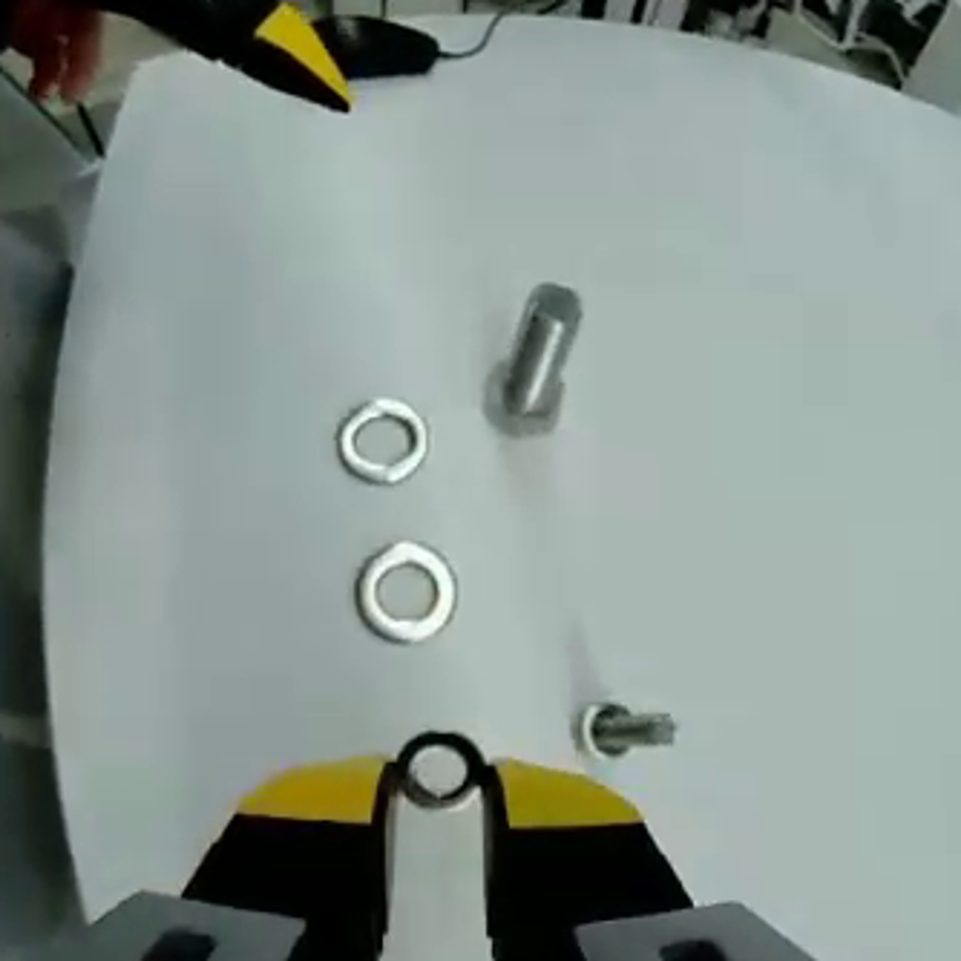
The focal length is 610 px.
How wide does the small washer at (384, 473) measure?
A. 2.3 centimetres B. 5.2 centimetres C. 7.8 centimetres D. 3.5 centimetres
D. 3.5 centimetres
How far does the small washer at (384, 473) lie from the point of view of this shot?
A. 23.5 centimetres B. 15.0 centimetres
A. 23.5 centimetres
What's the distance to the black mouse from the camera position?
A. 72.3 centimetres B. 157.7 centimetres C. 33.1 centimetres D. 15.2 centimetres
C. 33.1 centimetres
